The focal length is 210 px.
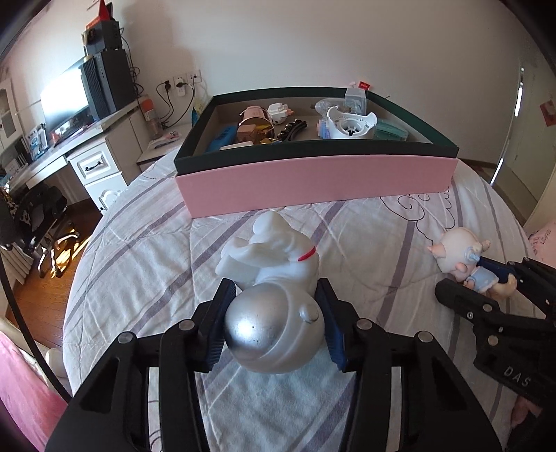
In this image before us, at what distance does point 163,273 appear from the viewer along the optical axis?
141mm

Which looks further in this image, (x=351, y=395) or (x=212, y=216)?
(x=212, y=216)

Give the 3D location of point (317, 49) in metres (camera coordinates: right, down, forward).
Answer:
(0.266, -1.067, 0.925)

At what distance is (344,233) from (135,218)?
19.4 cm

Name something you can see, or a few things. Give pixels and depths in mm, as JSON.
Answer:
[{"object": "astronaut figurine", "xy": [274, 302], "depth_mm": 73}]

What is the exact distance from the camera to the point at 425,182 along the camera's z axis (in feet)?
0.58

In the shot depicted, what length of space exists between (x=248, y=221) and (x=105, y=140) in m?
0.94

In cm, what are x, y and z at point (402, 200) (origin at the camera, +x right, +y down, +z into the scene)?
(12.6, -2.8, 18.1)

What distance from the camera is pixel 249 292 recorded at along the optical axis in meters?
0.08

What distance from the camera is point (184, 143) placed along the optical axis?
16.5 cm

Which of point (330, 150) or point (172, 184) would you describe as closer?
point (330, 150)

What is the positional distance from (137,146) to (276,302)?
4.002ft

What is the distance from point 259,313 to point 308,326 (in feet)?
0.06

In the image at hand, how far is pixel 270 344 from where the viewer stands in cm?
6.4

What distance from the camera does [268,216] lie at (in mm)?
93

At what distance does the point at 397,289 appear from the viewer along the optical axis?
123 millimetres

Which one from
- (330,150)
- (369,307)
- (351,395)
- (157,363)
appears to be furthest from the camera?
(330,150)

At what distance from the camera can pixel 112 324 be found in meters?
0.11
